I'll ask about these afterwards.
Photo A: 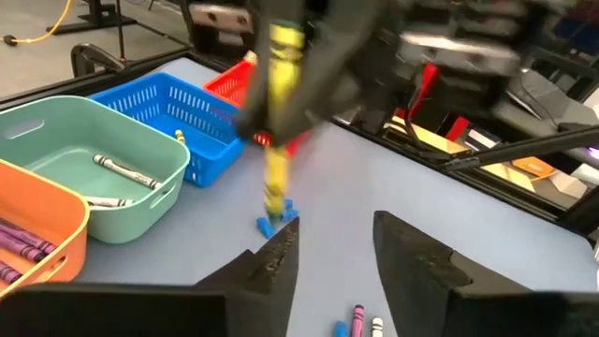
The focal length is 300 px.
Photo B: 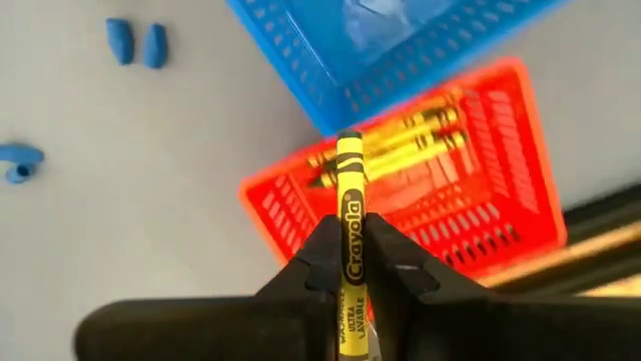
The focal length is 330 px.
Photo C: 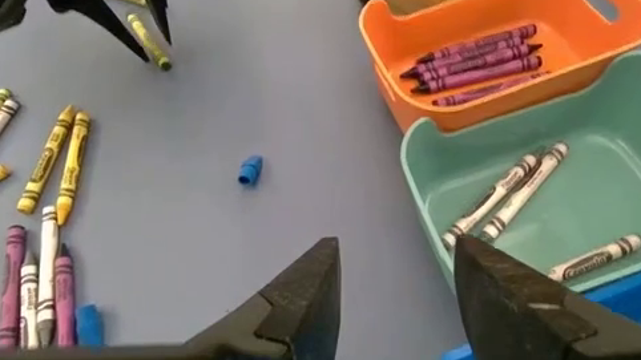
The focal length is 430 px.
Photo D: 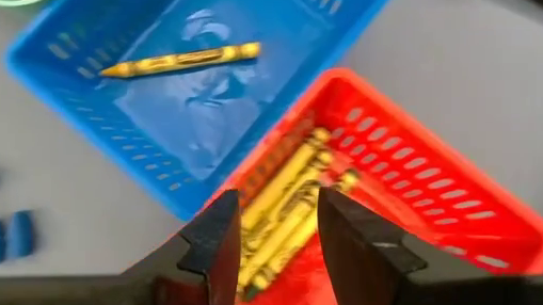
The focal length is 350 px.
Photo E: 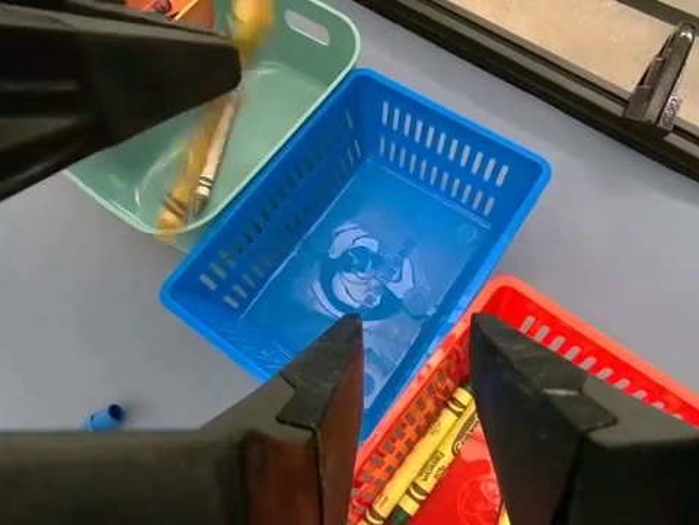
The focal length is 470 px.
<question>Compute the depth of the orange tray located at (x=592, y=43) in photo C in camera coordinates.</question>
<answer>0.271 m</answer>
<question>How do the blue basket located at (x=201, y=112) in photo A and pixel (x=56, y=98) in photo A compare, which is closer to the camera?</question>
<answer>Pixel (x=56, y=98) in photo A</answer>
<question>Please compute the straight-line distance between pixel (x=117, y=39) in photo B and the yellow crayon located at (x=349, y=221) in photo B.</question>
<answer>0.176 m</answer>
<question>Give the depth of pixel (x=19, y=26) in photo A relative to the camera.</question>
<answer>2.075 m</answer>
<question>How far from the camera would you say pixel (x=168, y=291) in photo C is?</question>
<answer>0.255 m</answer>
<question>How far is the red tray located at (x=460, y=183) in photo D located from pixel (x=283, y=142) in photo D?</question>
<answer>0.078 m</answer>
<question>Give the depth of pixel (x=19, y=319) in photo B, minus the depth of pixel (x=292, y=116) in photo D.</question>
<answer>0.138 m</answer>
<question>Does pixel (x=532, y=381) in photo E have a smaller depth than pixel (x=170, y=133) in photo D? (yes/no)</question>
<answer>Yes</answer>
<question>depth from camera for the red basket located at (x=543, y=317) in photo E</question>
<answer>0.186 m</answer>
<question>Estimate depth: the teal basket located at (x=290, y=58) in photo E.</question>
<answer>0.305 m</answer>
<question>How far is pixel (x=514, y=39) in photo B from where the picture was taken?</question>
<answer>0.196 m</answer>
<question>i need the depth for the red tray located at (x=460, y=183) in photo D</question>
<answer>0.155 m</answer>
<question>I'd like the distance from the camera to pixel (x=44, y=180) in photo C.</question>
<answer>0.312 m</answer>
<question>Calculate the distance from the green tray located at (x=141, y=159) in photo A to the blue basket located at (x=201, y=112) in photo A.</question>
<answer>0.113 m</answer>
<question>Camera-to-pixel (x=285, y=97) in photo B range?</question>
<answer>0.208 m</answer>
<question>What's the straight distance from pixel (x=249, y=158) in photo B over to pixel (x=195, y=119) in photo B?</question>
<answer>0.043 m</answer>
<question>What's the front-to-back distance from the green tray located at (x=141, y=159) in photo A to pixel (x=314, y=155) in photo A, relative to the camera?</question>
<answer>0.128 m</answer>
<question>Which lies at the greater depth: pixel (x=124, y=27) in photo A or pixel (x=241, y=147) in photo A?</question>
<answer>Pixel (x=124, y=27) in photo A</answer>
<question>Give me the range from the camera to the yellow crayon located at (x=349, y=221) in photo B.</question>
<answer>0.099 m</answer>
